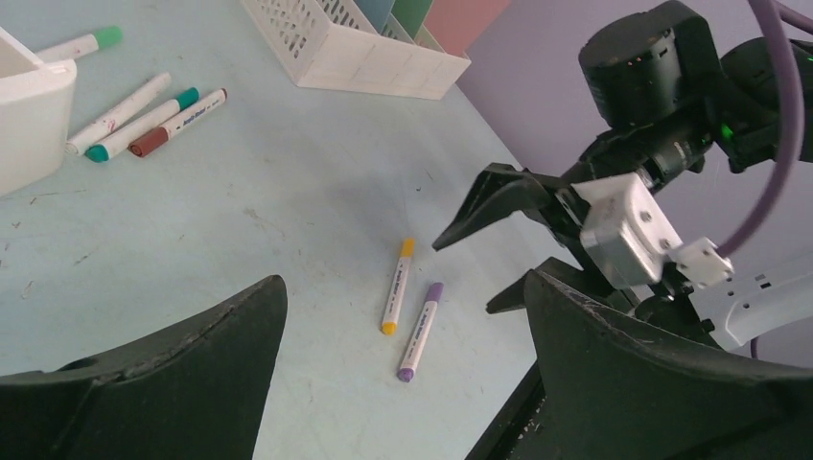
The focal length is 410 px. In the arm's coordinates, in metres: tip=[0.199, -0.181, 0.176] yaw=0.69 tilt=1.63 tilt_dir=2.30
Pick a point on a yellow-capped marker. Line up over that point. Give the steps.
Yellow-capped marker: pixel (407, 248)
Spot straight below the gripper: (236, 420)
Offset right in the picture ≈ 0.124 m
Offset up in the picture ≈ 0.199 m
Picture right, in the arm's axes = (cos(yaw), sin(yaw)) = (cos(0.69), sin(0.69)) = (0.771, 0.637)
Picture up, in the arm's axes = (-sin(yaw), cos(yaw)) = (-0.637, 0.771)
Move = offset right * picture right + offset up * picture up = 0.124 * (0.771, 0.637) + 0.199 * (-0.637, 0.771) = (-0.031, 0.232) m
New position = tip + move = (0.199, -0.181) + (-0.031, 0.232) = (0.168, 0.051) m
Length of the move = sqrt((-0.031)^2 + 0.232^2) = 0.234 m
Lined up to begin with (within 0.02 m)? 0.234 >= 0.02, so no
